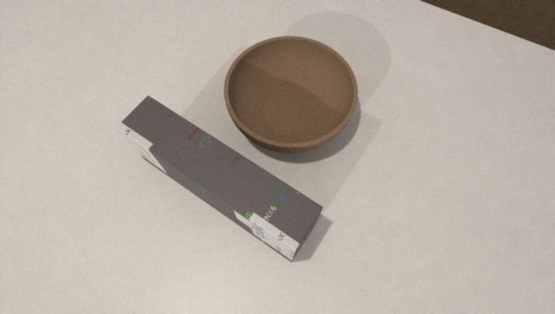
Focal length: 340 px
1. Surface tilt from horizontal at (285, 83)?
about 29°
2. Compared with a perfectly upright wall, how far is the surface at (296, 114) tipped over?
about 90°
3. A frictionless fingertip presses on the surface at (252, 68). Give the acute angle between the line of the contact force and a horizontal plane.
about 29°
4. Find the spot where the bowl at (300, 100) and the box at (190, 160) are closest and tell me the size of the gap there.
about 2.4 centimetres
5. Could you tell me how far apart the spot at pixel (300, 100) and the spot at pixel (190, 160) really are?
about 14.3 centimetres
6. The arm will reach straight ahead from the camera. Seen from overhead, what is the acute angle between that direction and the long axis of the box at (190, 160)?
about 57°
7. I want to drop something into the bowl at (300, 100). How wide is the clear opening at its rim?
about 11.3 centimetres
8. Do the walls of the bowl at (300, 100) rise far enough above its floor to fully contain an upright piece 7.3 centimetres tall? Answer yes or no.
no
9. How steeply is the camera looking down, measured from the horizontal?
about 66°
